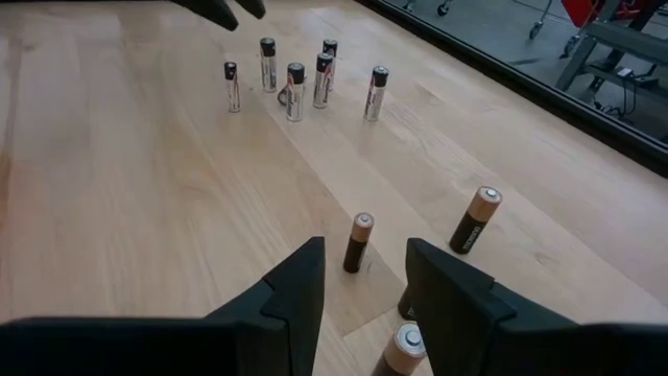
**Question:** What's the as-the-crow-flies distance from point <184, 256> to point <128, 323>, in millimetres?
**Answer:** Approx. 166 mm.

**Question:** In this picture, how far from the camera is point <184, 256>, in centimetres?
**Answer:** Approx. 18.8 cm.

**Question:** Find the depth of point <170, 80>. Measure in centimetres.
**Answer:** Approx. 32.1 cm.

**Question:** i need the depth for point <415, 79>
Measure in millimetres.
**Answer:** Approx. 392 mm.

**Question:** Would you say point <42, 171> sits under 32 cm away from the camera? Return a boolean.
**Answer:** True

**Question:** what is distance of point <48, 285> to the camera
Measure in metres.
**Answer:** Approx. 0.166 m.

